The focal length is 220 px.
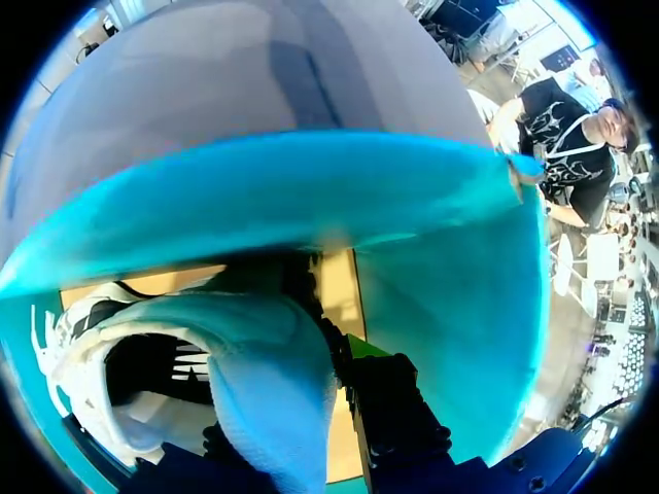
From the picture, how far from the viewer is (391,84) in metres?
0.185

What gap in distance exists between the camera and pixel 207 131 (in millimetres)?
150

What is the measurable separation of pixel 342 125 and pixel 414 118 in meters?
0.085

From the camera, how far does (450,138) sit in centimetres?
19.5

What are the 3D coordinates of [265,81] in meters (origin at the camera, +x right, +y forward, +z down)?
(-0.062, 0.160, -0.169)

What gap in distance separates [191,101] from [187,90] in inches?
0.89

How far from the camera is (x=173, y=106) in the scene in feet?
0.466

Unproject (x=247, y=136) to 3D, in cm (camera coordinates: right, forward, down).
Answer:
(-6.7, 15.6, -9.7)

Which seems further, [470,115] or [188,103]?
[470,115]

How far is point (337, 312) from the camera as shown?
160mm

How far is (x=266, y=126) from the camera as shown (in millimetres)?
159

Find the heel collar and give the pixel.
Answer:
[270, 360]

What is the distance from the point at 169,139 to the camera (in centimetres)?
14.3

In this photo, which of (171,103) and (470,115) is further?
(470,115)

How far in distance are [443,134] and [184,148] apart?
0.263 meters

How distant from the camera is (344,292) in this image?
0.531 feet

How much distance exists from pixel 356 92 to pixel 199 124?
15.7 centimetres

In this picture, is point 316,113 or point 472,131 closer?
point 316,113
